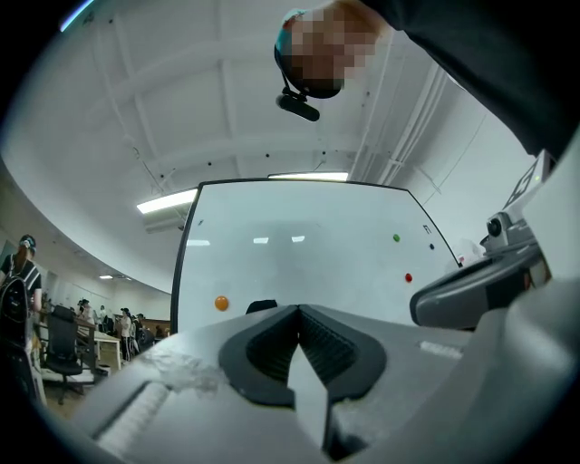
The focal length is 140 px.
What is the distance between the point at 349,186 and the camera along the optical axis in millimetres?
594

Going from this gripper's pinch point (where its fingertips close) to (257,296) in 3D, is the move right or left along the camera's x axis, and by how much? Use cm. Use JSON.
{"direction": "left", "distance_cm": 8.4}

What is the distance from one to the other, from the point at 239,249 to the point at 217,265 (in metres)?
0.070

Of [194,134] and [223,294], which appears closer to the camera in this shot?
[223,294]

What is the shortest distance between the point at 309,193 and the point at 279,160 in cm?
220.3

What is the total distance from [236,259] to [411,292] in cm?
52.5

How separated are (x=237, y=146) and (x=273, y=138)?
0.608 meters

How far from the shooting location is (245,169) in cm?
234.7

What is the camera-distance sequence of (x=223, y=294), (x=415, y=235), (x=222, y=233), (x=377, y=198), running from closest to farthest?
(x=223, y=294) → (x=222, y=233) → (x=415, y=235) → (x=377, y=198)

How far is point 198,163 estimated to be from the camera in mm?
2039

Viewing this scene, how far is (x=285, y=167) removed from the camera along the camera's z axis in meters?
2.476

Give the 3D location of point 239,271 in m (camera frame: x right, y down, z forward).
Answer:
(-0.125, 0.091, 0.309)

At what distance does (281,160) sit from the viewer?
7.729 ft

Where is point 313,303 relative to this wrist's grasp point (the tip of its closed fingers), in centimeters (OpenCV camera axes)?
(4.0, 10.5, 18.0)

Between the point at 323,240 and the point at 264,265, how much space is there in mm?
183

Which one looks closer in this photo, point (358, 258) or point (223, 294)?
point (223, 294)

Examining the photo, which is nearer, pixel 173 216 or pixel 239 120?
pixel 239 120

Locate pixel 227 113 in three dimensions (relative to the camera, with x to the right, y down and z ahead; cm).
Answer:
(-96.9, -179.0, 153.2)

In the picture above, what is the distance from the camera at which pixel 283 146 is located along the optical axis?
2.123 metres

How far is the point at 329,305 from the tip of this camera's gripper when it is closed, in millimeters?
227

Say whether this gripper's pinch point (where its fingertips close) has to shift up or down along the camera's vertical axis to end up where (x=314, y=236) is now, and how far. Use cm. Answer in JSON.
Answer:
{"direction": "up", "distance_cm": 4.6}

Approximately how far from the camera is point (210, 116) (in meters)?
1.497

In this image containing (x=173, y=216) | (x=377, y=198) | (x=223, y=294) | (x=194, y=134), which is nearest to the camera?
(x=223, y=294)

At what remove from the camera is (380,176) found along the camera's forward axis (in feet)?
6.549

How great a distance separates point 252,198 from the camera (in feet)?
1.490

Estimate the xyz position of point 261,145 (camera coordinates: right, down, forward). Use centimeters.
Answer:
(-51.8, -149.4, 204.9)

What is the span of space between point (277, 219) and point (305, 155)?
2.406m
